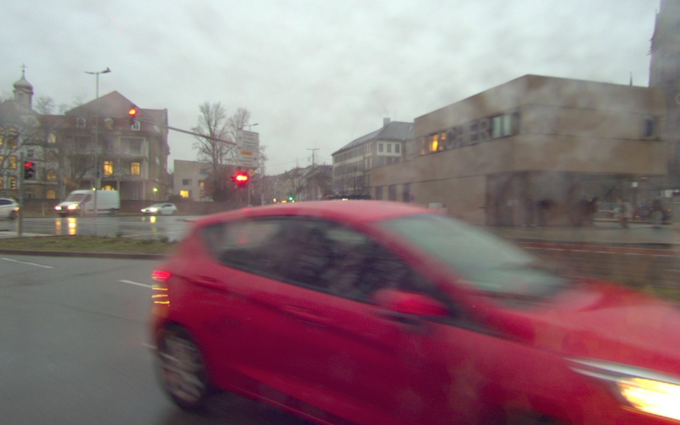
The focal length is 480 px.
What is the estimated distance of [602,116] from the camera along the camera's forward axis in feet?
81.0

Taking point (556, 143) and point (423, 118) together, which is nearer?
point (556, 143)

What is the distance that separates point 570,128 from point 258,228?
2448 cm

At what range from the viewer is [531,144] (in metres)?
23.4

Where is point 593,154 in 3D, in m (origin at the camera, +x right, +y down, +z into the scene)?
(13.08, -2.91, 24.51)

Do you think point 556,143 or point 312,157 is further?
point 312,157

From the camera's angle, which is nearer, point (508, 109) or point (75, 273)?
point (75, 273)

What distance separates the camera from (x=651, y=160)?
84.5 feet

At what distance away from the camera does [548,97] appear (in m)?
23.8

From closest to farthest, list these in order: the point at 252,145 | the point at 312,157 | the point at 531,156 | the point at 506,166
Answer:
1. the point at 531,156
2. the point at 506,166
3. the point at 252,145
4. the point at 312,157

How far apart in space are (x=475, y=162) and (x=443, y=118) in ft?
15.6

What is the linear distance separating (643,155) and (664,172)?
1704mm

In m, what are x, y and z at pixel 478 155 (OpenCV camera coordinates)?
(8.00, -3.23, 27.50)

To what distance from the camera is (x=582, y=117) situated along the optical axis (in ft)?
79.9

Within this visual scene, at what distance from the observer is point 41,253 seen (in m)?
13.0

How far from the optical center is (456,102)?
29448 mm

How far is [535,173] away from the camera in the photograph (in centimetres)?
2515

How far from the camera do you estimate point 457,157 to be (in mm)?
29723

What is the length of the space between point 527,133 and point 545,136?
94 cm

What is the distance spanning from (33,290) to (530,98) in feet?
72.4

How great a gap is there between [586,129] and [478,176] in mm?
6059

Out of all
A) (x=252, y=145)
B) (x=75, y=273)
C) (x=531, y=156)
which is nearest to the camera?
(x=75, y=273)

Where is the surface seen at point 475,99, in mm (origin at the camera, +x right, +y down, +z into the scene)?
(7932, -6418, 27764)
